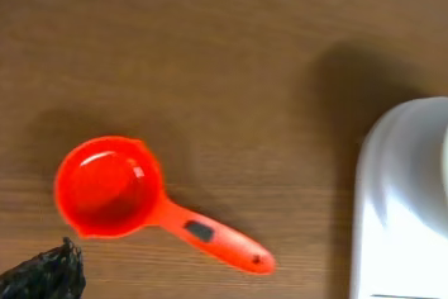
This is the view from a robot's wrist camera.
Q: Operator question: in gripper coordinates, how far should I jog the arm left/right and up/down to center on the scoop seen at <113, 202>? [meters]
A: left by 0.107 meters, down by 0.085 meters
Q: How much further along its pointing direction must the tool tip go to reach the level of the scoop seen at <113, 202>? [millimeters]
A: 143 millimeters
